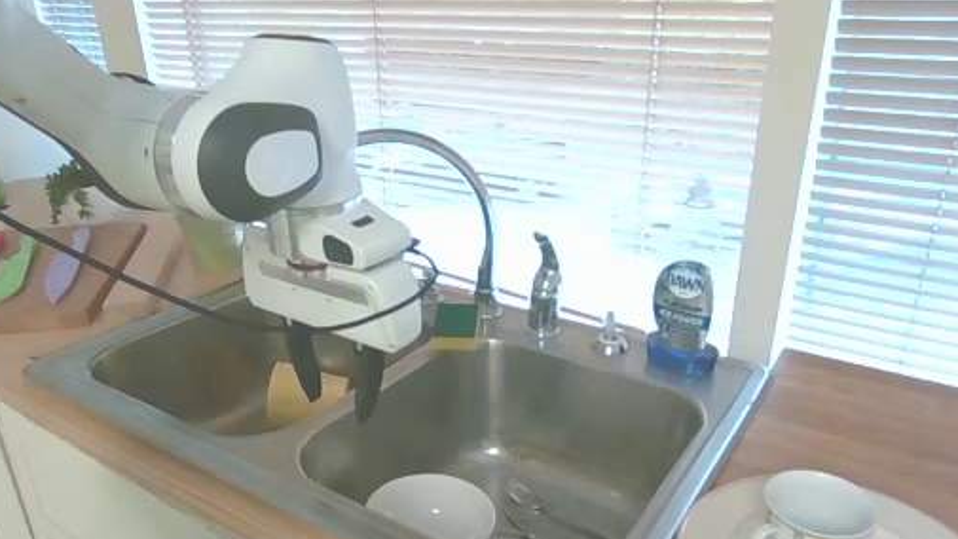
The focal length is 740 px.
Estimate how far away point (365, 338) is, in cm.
65.1
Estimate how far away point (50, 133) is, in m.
0.531
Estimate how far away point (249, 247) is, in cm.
70.9
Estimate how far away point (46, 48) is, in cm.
49.8
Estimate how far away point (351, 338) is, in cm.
66.4
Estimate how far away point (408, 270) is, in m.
0.637
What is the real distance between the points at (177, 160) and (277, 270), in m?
0.193
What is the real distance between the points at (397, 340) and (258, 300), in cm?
18.1
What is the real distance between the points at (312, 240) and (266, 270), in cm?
11.5
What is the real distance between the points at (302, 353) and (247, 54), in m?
0.290
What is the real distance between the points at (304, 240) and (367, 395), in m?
0.163
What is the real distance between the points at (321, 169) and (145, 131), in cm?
12.8
